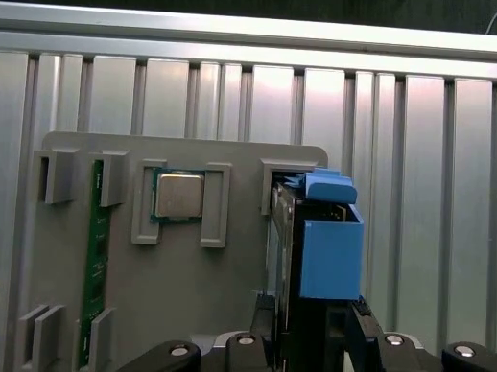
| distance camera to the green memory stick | 25 cm |
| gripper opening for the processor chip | 3 cm |
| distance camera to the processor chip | 26 cm |
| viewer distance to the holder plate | 26 cm |
